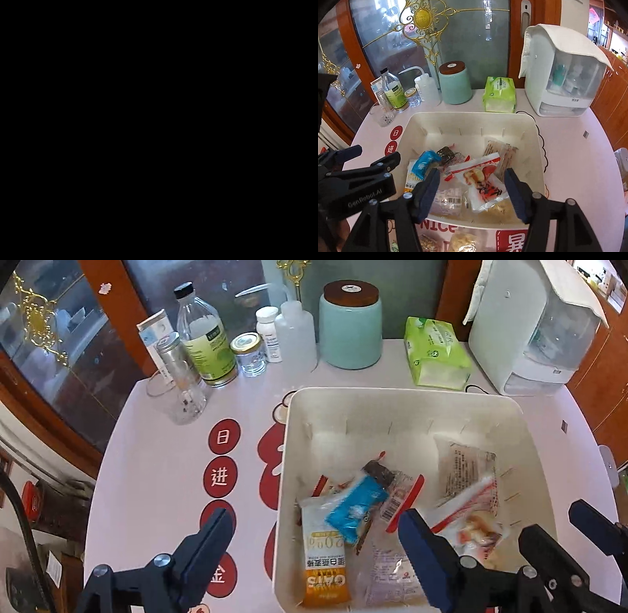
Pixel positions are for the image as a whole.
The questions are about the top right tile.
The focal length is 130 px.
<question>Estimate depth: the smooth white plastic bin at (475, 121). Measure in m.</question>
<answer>0.320 meters</answer>
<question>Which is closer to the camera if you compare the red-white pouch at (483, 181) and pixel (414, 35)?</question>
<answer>The red-white pouch at (483, 181)</answer>
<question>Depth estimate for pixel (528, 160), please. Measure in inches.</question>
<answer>10.9 inches</answer>
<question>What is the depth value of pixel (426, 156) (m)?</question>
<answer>0.259 meters</answer>
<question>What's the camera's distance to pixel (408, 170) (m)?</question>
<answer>0.270 meters</answer>
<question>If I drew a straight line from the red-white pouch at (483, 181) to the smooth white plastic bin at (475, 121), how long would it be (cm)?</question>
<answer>15.8 centimeters</answer>
